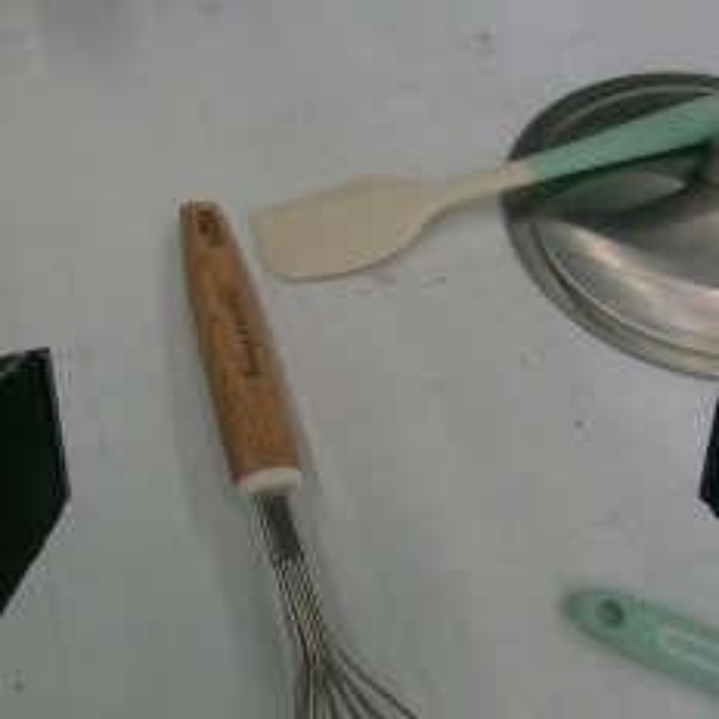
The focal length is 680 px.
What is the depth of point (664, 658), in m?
0.176
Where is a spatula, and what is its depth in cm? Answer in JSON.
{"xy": [326, 230], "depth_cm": 25.8}
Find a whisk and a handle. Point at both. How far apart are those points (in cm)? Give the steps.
Whisk: at (258, 441), depth: about 19.5 cm
Handle: at (240, 357), depth: about 21.1 cm
Offset in the image plane: about 2.5 cm
Depth offset = 21.1 - 19.5 = 1.6 cm
Total distance = sqrt(offset in the image plane^2 + depth offset^2) = sqrt(2.5^2 + 1.6^2) = 3.0 cm
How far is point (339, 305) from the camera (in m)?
0.245
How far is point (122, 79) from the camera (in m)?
0.317
